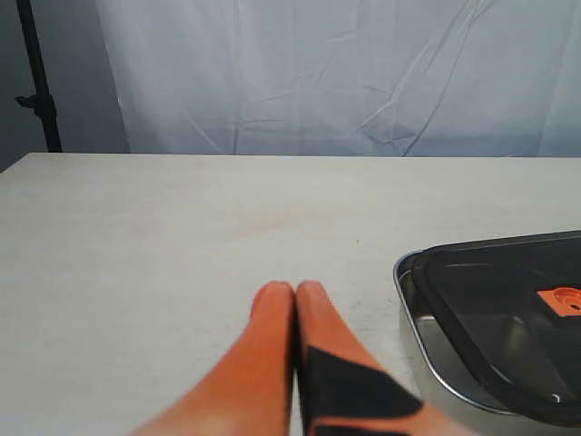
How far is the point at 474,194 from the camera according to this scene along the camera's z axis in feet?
1.97

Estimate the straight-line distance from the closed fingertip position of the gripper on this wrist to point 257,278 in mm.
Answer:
327

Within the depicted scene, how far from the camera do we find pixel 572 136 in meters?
0.76

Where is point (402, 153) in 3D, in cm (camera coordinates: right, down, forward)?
(19.9, -7.7, 78.6)

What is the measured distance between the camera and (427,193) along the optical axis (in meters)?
0.60

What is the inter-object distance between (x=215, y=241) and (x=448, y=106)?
1.530 ft

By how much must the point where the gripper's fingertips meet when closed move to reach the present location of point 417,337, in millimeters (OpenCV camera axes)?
(83, 61, 179)

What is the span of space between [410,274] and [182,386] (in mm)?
192

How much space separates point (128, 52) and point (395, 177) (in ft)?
1.53

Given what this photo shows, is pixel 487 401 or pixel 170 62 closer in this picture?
pixel 487 401

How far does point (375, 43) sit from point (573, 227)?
378 millimetres

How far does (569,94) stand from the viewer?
2.379 ft

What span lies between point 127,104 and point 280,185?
0.34 meters

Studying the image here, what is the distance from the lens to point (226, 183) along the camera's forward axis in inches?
24.69

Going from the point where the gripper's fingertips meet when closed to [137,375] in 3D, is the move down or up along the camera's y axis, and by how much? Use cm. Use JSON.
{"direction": "down", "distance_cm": 10.2}

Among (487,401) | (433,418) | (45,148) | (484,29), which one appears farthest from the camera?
(45,148)

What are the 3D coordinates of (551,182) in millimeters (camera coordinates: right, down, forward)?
(368, -22, 634)

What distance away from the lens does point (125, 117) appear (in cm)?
78.1

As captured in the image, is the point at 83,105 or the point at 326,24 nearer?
the point at 326,24

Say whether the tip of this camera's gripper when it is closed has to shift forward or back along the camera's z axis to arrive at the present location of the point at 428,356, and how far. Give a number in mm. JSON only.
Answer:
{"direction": "forward", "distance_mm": 168}

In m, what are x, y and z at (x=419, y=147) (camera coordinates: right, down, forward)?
(0.227, -0.088, 0.779)

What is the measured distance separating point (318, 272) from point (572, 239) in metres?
0.22

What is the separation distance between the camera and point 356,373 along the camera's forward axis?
75 millimetres

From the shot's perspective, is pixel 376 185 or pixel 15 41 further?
pixel 15 41

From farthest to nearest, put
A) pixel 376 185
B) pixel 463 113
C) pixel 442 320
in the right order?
pixel 463 113 → pixel 376 185 → pixel 442 320

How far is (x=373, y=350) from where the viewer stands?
1.187 ft

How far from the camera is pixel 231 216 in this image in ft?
1.79
